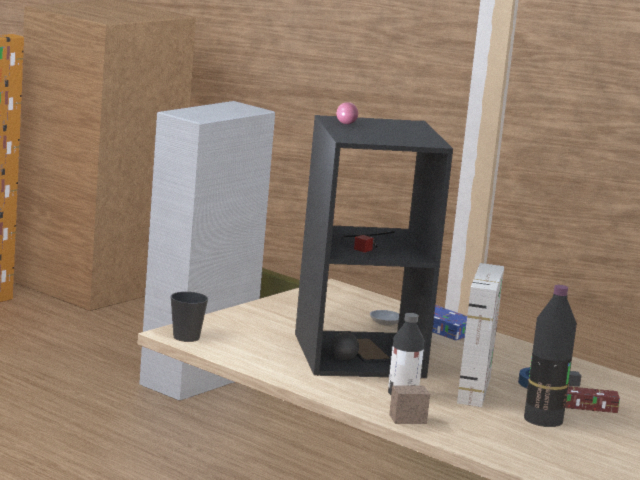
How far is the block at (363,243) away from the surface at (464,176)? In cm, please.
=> Straight-line distance, the block at (363,243) to the surface at (464,176): 144 cm.
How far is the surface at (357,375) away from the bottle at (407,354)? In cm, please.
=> Straight-line distance, the surface at (357,375) to the bottle at (407,354): 19 cm.
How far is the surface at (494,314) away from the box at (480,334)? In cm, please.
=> Straight-line distance, the surface at (494,314) to the box at (480,334): 6 cm.
